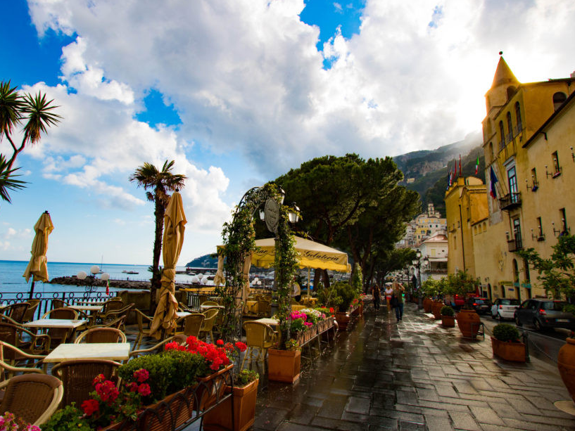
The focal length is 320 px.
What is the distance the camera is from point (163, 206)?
11.8 metres

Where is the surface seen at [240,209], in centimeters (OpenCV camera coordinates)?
(-66, -9, 442)

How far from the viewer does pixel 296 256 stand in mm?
5373

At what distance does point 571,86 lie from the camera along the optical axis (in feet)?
66.6

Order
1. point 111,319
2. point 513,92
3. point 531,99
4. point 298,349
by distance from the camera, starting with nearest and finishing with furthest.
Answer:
point 298,349, point 111,319, point 531,99, point 513,92

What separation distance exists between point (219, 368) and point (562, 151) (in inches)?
789

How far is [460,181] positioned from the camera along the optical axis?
1325 inches

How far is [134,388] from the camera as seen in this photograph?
209 centimetres

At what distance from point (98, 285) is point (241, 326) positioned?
168 ft

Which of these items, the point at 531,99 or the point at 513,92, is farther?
the point at 513,92

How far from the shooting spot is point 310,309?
22.9 feet

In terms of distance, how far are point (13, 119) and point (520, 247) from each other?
25864mm

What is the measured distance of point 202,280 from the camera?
21.1 metres

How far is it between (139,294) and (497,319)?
17740mm

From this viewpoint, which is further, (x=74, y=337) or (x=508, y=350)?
(x=508, y=350)

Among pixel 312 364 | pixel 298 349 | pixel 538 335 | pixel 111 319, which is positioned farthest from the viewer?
pixel 538 335

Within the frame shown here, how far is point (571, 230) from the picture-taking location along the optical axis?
15.5 metres

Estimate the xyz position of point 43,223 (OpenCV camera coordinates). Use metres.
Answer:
(-5.79, 0.20, 7.46)

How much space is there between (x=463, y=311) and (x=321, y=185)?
9365mm

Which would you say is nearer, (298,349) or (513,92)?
(298,349)

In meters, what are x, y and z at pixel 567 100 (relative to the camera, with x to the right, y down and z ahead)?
(13.05, -5.35, 15.40)

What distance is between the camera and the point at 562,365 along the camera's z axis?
4150mm

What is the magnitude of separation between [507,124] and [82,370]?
92.6 ft
